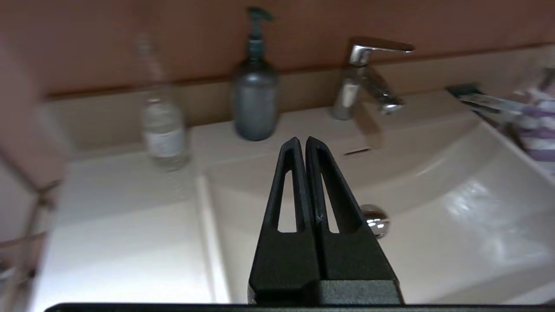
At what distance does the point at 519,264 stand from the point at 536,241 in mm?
56

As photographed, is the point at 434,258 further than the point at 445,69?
No

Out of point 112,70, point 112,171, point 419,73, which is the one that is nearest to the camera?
point 112,70

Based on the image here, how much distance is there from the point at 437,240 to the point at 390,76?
336mm

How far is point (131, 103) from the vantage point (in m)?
0.47

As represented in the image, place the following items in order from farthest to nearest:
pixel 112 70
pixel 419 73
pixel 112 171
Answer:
pixel 419 73 > pixel 112 171 > pixel 112 70

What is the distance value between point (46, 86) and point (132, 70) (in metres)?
0.13

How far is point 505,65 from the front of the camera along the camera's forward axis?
2.083ft

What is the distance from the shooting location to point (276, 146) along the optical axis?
19.98 inches

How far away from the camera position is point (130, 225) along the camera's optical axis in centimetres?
44.4

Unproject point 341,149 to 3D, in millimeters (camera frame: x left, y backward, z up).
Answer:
(-122, -539, 22)

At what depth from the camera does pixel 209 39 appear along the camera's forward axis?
450mm

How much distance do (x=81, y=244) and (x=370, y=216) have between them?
0.49 m

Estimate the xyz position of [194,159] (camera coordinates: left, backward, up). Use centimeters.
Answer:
(14.1, -47.8, 0.3)

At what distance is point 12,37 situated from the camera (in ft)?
1.20

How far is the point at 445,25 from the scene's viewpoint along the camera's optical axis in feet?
1.77

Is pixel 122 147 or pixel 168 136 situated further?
pixel 122 147

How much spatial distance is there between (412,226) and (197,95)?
469 millimetres

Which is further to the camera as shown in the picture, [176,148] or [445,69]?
[445,69]

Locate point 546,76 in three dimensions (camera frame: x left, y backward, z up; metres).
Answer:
(-0.677, -0.699, 0.214)

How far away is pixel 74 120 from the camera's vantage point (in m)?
0.46

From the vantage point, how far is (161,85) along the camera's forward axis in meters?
0.42

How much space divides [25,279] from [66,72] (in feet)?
0.99
